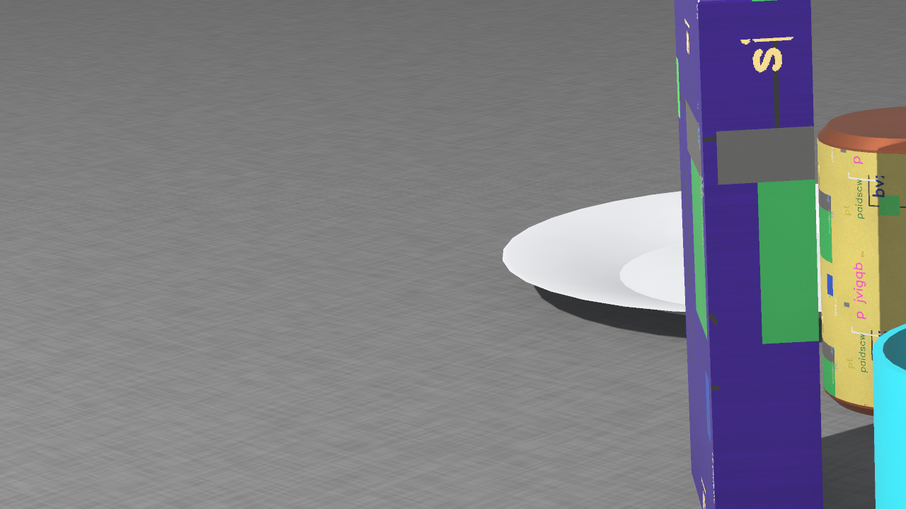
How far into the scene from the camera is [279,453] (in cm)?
100.7

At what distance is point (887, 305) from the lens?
0.99 m

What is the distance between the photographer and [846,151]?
0.99 m

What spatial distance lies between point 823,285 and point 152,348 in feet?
1.04

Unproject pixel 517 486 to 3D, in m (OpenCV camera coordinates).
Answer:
(0.023, 0.085, 0.952)

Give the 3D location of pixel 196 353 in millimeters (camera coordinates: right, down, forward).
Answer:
(-114, 44, 1156)

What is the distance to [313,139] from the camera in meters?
1.64

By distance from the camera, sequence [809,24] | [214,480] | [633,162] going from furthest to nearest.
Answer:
[633,162], [214,480], [809,24]

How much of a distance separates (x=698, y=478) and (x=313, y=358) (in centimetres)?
26.2

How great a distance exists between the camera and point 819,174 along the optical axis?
3.325 ft

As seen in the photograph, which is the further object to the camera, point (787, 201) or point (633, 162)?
point (633, 162)

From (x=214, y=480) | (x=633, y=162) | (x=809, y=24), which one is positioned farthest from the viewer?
(x=633, y=162)

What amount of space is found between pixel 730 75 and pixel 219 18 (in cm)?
140.2

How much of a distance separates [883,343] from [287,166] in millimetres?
797

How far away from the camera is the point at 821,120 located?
1602 mm

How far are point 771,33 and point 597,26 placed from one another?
121.0 centimetres

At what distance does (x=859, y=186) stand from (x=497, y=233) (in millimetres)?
387

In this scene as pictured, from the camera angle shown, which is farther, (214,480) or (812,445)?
(214,480)

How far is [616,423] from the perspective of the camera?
102.0 cm

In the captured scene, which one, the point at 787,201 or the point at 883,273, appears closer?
the point at 787,201

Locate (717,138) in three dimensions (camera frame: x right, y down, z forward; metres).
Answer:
(0.084, -0.037, 0.830)

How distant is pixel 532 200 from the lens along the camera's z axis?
1.43 metres

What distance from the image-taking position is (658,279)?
122.2 cm
